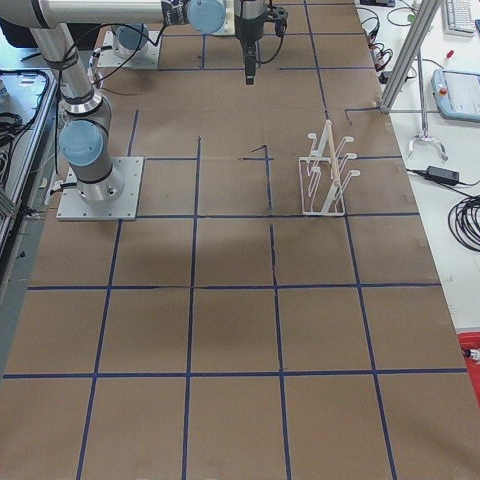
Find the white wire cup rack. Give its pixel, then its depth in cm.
(325, 177), 123.4 cm
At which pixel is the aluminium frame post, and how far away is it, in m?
(422, 21), 1.105 m
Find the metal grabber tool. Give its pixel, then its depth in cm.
(425, 136), 143.3 cm
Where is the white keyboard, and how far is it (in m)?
(456, 21), 1.762 m
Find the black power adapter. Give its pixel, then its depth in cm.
(434, 172), 133.2 cm
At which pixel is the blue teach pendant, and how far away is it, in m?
(460, 94), 1.523 m
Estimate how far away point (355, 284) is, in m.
1.06
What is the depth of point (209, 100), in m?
1.45
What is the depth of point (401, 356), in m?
0.96
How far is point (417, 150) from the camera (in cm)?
140.7
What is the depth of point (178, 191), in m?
1.23
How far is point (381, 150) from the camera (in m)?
1.31
